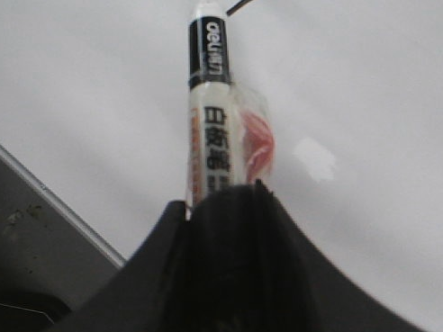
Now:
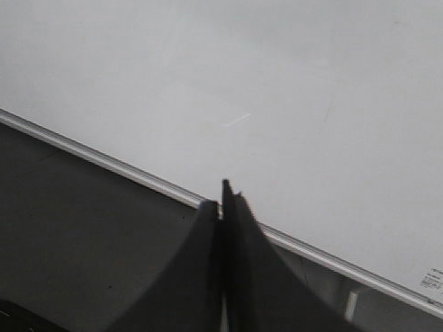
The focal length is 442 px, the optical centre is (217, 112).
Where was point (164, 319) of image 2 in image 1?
on the gripper
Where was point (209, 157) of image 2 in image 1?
out of view
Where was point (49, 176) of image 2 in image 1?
hidden
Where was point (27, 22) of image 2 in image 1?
[103, 127]
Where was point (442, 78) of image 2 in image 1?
out of view
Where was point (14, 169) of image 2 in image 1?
hidden
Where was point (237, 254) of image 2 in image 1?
on the gripper
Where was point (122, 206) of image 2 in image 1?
hidden
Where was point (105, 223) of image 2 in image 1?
hidden
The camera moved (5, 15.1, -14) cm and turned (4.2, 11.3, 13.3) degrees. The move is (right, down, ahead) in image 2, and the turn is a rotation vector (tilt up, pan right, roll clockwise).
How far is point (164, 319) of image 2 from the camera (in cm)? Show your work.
Match in image 1: it moves with the camera, so can't triangulate
Depth: about 6.5 cm
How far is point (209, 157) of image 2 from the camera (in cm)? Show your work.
Match in image 1: out of view, so can't triangulate
Depth: about 45.7 cm
